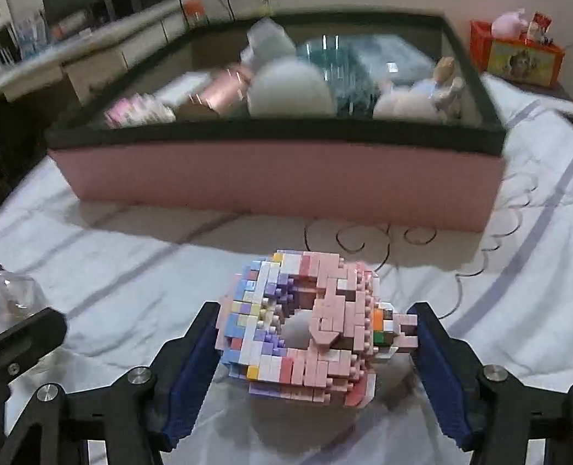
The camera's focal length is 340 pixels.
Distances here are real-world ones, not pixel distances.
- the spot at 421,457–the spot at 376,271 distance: 8.2 cm
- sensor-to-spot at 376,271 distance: 14.5 cm
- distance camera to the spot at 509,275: 12.8 cm
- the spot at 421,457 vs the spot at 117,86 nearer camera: the spot at 421,457
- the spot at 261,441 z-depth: 10.5 cm
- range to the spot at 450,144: 12.2 cm
